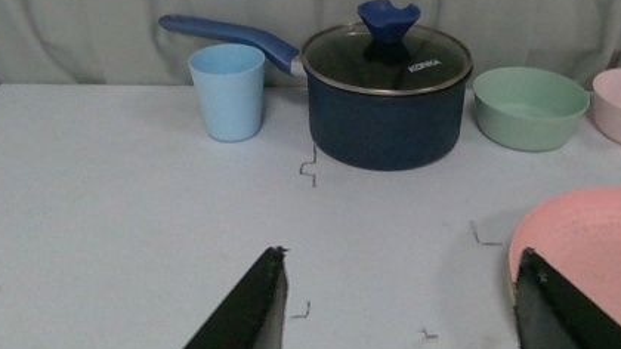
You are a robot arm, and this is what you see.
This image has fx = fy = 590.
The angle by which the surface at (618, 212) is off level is 46 deg.
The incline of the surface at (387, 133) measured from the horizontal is 84 deg.
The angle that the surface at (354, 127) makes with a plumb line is 5 deg.
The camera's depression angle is 36 deg.
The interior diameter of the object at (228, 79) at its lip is 6.6 centimetres.
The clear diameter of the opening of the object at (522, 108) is 10.7 centimetres.
